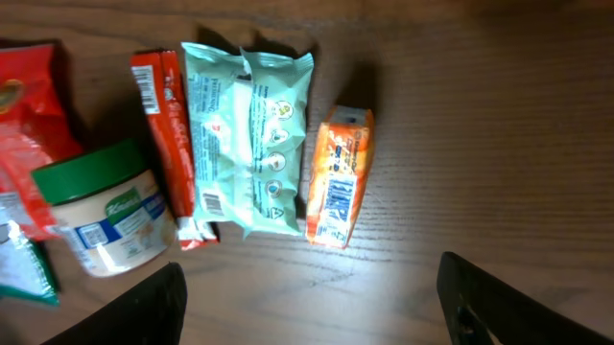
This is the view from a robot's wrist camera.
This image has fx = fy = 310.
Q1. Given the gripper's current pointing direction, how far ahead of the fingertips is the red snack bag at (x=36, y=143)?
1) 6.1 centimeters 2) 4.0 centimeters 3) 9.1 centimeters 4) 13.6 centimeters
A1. 4) 13.6 centimeters

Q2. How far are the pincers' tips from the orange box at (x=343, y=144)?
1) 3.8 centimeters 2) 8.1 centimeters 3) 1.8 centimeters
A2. 2) 8.1 centimeters

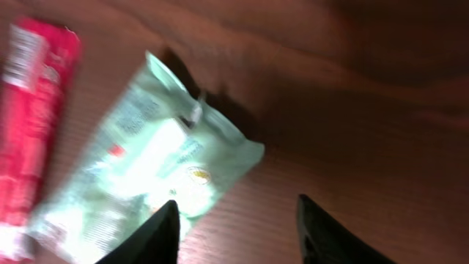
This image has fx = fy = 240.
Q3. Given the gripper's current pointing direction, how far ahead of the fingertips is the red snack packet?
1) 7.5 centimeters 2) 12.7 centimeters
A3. 1) 7.5 centimeters

